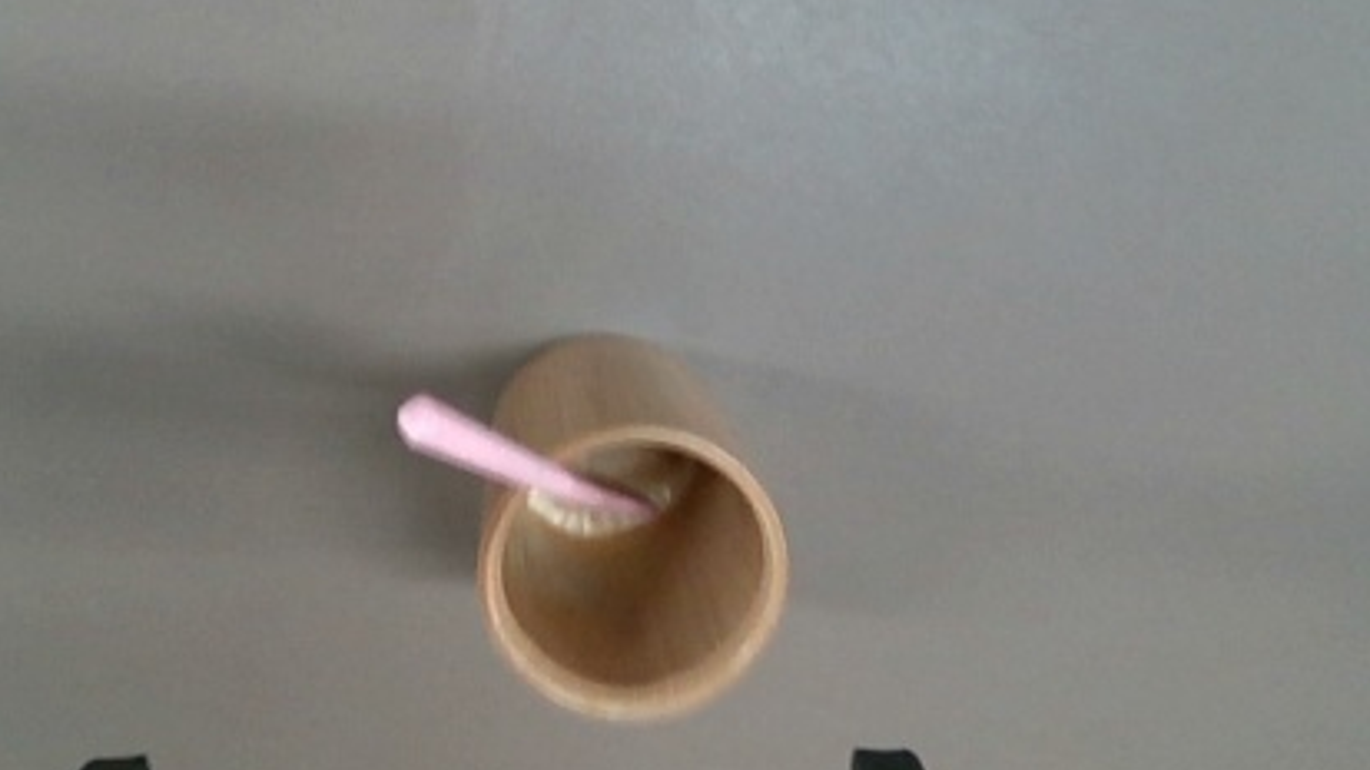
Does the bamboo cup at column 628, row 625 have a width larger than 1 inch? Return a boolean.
True
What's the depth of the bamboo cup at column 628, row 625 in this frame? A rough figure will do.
Approximately 15 inches.
